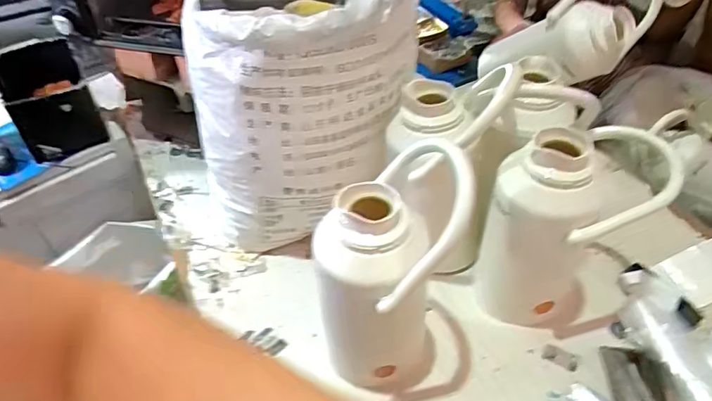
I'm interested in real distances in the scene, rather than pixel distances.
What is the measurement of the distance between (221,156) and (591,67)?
79.5 cm

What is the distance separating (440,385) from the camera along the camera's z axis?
845 mm

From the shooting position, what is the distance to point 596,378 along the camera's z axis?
0.84 metres

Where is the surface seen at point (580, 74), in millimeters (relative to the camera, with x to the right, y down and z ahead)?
(491, -275, 1131)

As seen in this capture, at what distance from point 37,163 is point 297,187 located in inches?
27.57

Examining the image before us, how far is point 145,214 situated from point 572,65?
1114 mm

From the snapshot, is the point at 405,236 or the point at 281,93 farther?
the point at 281,93

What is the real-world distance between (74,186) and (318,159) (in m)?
0.79

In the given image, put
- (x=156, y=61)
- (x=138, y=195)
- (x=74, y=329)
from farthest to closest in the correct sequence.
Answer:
1. (x=138, y=195)
2. (x=156, y=61)
3. (x=74, y=329)

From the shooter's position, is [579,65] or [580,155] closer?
[580,155]

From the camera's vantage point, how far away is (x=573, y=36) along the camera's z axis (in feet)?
3.54

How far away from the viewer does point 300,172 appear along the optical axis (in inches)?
35.26

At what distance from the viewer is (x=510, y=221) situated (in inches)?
29.61

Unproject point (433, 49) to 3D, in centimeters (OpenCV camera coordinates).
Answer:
(23.1, -45.2, 154.7)

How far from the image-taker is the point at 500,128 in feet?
2.77

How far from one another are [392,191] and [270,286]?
429 mm

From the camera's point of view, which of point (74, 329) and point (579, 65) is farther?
point (579, 65)

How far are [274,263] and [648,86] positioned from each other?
1215mm

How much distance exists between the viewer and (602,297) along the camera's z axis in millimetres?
917

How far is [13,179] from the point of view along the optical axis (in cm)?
118.7

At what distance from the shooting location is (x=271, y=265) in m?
1.04

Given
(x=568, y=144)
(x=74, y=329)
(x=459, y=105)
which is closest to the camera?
(x=74, y=329)

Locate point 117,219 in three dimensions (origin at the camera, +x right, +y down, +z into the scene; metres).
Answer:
(-0.631, 0.049, 1.365)
